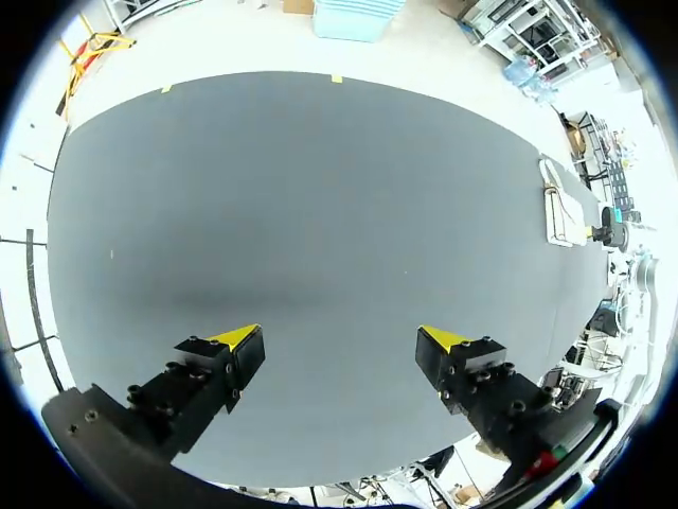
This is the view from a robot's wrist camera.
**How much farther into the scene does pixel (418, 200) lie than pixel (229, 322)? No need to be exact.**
54 millimeters, approximately.

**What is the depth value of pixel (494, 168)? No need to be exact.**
Its depth is about 325 millimeters.

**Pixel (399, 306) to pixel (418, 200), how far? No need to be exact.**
About 142 millimeters.

